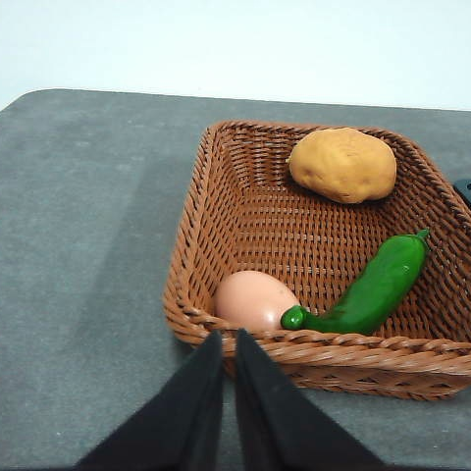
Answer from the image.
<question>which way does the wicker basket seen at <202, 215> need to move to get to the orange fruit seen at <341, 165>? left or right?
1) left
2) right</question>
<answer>2</answer>
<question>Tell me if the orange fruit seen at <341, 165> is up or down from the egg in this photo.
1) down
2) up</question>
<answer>2</answer>
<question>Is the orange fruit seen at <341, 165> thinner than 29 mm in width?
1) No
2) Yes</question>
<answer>1</answer>
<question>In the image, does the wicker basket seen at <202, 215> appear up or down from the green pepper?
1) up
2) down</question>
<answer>1</answer>
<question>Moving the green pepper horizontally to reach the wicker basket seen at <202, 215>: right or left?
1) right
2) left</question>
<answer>2</answer>
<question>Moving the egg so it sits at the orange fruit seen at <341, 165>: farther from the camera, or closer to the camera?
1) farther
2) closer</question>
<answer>1</answer>
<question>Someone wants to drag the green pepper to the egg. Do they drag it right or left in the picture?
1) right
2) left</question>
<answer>2</answer>
